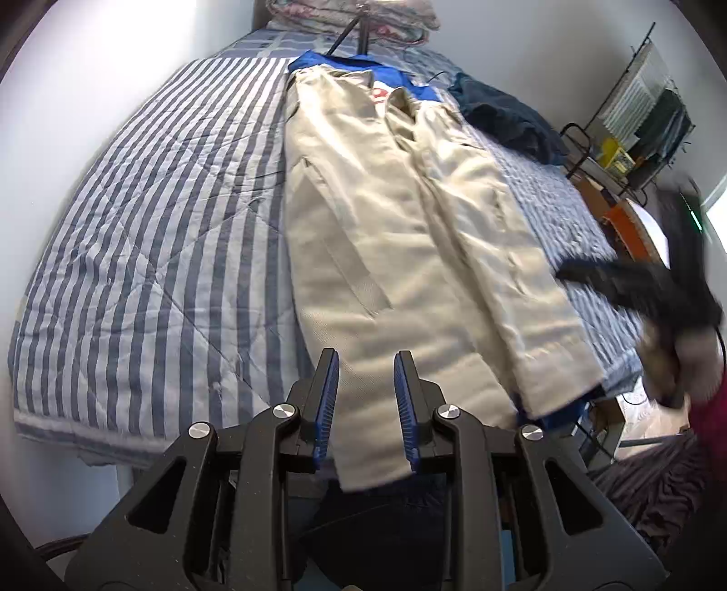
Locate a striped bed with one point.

column 150, row 237

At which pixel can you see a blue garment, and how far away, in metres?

column 391, row 75, 0.49 meters

